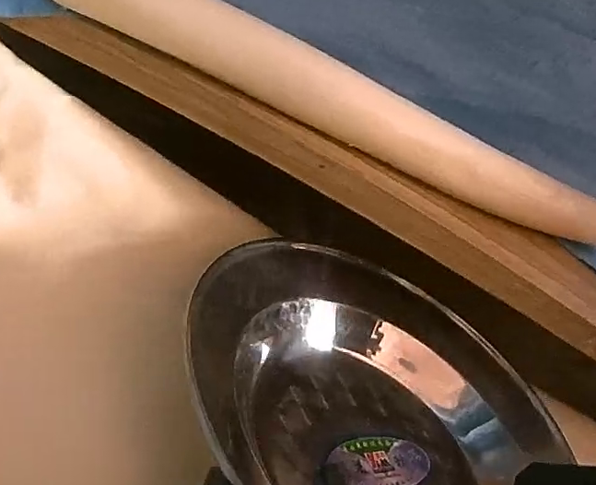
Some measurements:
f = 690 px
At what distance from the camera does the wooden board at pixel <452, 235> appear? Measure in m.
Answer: 0.218 metres.
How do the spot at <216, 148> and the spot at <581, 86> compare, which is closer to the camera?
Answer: The spot at <216, 148>.
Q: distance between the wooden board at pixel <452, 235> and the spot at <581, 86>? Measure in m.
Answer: 0.099 metres.
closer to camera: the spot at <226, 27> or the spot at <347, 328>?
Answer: The spot at <226, 27>.
